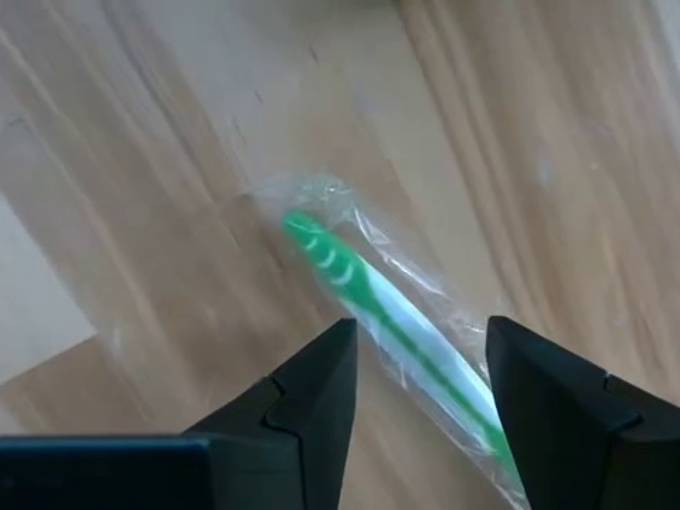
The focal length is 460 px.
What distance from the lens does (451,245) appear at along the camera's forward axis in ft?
0.377

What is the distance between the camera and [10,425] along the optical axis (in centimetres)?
12.7

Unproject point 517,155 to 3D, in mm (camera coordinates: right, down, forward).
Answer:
(44, -25, 110)

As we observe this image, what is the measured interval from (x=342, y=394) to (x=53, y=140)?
9.0cm

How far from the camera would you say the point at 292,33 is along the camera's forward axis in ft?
0.351

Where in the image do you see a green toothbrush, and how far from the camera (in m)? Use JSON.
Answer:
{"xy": [374, 305], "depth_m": 0.116}

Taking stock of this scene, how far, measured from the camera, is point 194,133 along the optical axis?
112mm

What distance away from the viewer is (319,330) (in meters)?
0.119

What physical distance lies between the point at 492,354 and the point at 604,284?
44 mm

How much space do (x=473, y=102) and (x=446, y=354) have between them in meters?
0.064

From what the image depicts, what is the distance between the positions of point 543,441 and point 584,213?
6.4cm

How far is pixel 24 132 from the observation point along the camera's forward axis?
0.370 feet

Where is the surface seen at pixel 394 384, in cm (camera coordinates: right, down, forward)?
(1.5, 3.4, 11.9)

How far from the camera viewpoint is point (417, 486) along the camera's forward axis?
0.417 ft

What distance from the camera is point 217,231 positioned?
0.380 feet
